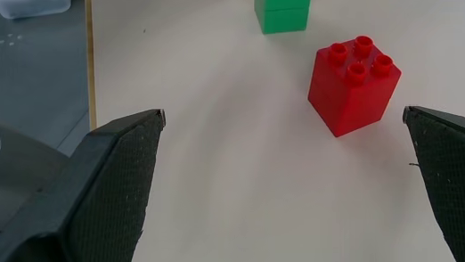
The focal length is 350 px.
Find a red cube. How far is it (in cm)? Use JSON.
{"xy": [355, 86], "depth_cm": 16.9}
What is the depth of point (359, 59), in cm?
18.5
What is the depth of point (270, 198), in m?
0.167
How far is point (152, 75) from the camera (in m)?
0.218
